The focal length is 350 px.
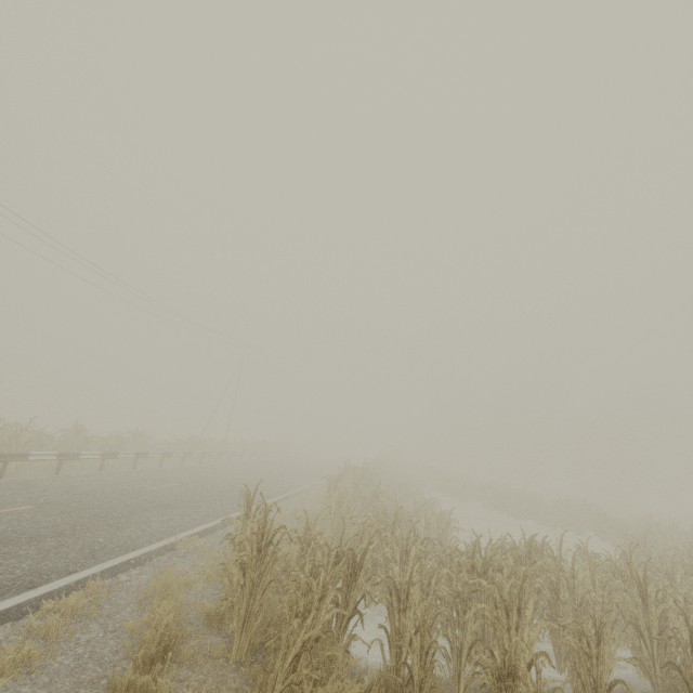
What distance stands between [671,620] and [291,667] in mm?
6220

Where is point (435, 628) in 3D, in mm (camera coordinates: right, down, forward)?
(1528, 4824, 5926)

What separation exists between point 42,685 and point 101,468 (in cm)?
1396

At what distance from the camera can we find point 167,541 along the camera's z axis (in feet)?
25.7

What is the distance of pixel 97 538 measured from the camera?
7.22 metres

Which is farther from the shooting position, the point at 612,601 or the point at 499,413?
the point at 499,413

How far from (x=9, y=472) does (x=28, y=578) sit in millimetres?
10628

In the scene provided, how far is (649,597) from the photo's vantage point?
5.83m

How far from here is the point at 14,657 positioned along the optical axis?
393 centimetres

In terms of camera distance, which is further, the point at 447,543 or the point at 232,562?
the point at 447,543

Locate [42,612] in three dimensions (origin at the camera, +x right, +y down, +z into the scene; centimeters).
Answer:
(-423, 370, 482)

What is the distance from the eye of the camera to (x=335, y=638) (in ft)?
13.9

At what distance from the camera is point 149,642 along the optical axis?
408cm

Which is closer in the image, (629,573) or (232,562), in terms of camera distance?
(232,562)

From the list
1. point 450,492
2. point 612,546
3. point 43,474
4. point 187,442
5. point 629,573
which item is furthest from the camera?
point 450,492

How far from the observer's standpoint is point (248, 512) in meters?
6.37

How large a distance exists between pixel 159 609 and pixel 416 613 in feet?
10.5

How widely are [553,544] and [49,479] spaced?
2363 cm

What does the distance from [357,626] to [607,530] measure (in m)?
18.5

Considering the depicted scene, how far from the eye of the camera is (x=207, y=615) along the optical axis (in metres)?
5.18

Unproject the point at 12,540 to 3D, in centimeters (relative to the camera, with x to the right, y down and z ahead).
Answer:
(-616, 359, 639)

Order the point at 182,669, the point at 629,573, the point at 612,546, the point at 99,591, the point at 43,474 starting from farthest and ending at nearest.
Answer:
the point at 612,546, the point at 43,474, the point at 629,573, the point at 99,591, the point at 182,669
